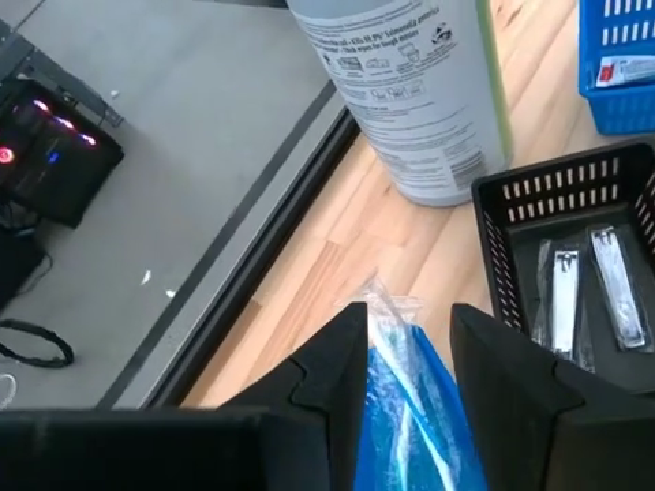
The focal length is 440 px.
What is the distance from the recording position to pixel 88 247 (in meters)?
2.056

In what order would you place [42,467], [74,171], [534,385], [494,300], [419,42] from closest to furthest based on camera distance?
[42,467], [534,385], [419,42], [494,300], [74,171]

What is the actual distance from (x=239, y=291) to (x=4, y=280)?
2165 millimetres

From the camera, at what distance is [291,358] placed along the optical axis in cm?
7.7

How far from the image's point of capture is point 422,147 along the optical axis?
0.949ft

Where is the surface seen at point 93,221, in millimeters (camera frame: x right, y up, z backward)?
(-1070, 110, -2139)

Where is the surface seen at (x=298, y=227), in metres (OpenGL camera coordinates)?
(-0.026, 0.017, -0.415)

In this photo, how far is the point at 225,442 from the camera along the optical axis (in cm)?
3.6

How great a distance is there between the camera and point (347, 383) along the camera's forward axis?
0.077 m

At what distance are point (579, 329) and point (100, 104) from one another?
102.73 inches

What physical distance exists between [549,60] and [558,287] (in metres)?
0.219

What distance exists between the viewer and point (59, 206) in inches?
84.28

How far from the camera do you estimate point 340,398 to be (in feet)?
0.231

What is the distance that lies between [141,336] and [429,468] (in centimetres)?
160.2

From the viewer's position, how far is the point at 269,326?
37.9 centimetres

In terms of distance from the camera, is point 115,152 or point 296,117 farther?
point 115,152

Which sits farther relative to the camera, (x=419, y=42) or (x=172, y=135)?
(x=172, y=135)

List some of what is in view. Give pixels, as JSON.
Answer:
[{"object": "wrapper", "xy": [381, 296]}]
